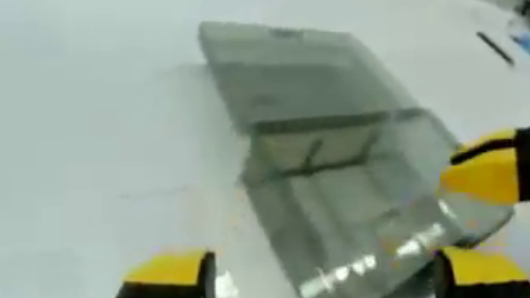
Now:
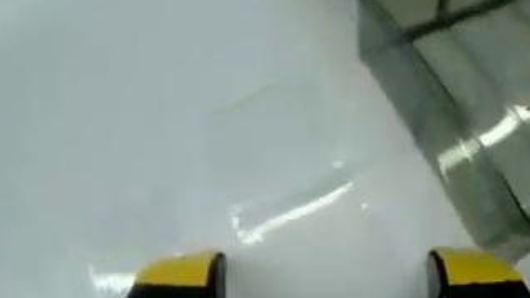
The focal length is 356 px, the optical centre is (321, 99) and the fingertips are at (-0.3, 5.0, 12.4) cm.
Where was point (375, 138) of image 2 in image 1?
[244, 247]
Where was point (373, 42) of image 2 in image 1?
[255, 175]
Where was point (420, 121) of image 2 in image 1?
[280, 240]
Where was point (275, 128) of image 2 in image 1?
[168, 221]
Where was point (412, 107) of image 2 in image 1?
[275, 229]
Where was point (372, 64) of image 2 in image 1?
[249, 191]
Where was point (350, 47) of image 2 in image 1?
[234, 174]
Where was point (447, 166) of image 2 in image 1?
[299, 274]
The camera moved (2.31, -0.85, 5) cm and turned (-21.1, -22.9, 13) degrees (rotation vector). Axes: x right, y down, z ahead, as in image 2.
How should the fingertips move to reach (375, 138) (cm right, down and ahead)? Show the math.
Same point in image 1: (244, 247)
Lens distortion: too large to triangulate
Depth ≈ 15.2 cm
Right of the camera = (x − centre x) × depth ÷ focal length = (375 − 321) × 15.2 ÷ 356 = 2.3 cm
Down from the camera = (y − centre y) × depth ÷ focal length = (138 − 99) × 15.2 ÷ 356 = 1.7 cm
From the fingertips = (right, down, depth) − fingertips = (2.3, 1.7, 15.2) − (-0.3, 5.0, 12.4) = (2.6, -3.3, 2.8) cm
Would closing now pinch that exact spot? no
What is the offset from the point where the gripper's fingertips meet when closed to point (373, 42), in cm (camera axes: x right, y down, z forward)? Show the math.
Same point in image 1: (255, 175)
Lens distortion: too large to triangulate
Depth ≈ 14.6 cm
Right of the camera = (x − centre x) × depth ÷ focal length = (373 − 321) × 14.6 ÷ 356 = 2.1 cm
Down from the camera = (y − centre y) × depth ÷ focal length = (42 − 99) × 14.6 ÷ 356 = -2.3 cm
From the fingertips = (right, down, depth) − fingertips = (2.1, -2.3, 14.6) − (-0.3, 5.0, 12.4) = (2.4, -7.3, 2.2) cm
Would closing now pinch that exact spot? no
